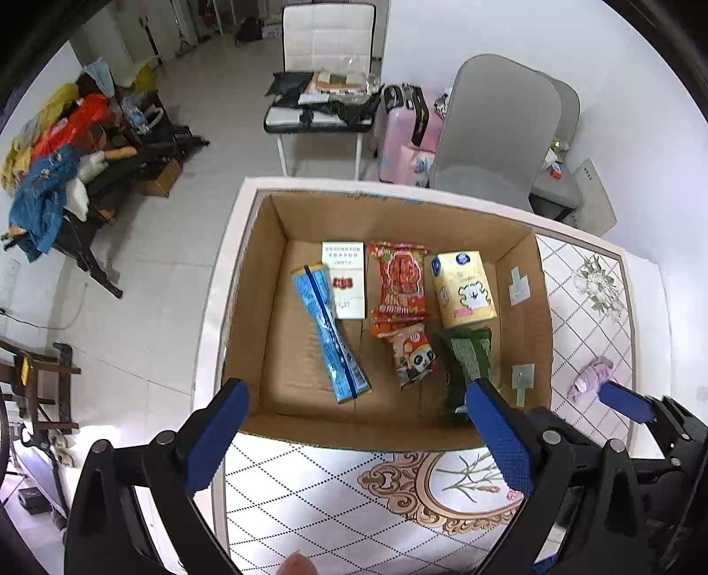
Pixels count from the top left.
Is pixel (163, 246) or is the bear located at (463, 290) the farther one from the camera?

Pixel (163, 246)

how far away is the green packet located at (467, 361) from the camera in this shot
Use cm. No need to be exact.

29 cm

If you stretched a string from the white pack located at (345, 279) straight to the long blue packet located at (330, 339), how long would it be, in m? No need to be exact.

0.08 m

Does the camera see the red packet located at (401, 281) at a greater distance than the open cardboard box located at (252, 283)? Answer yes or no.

Yes

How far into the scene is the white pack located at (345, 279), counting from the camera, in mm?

344 mm

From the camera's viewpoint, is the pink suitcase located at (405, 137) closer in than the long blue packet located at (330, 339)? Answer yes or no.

No

